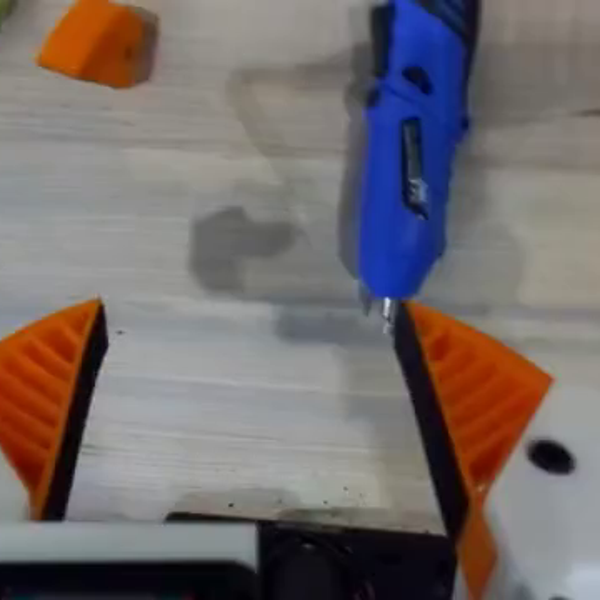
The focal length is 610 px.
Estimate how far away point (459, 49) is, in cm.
30.0
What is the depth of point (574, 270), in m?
0.36
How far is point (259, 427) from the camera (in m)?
0.41
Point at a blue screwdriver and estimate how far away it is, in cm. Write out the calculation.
Pixel: (425, 30)
Edges: (366, 157), (452, 162)
Span in the image = √((452 - 366)² + (162 - 157)²) = 86 px
True span ≈ 4.4 cm
Depth = focal length × true span / span in the image = 610 × 4.4 / 86 = 31.2 cm
